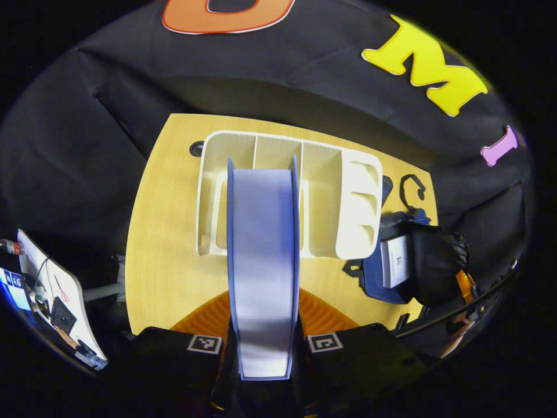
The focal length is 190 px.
Relative to the camera, the spot at pixel (390, 145) sits at a depth of 0.53 meters.
Between the spot at pixel (131, 292) and the spot at pixel (408, 148), the object deeper in the scene is the spot at pixel (408, 148).
The 3D distance between the spot at pixel (408, 148) and the spot at pixel (422, 202) comes to 0.27 meters.
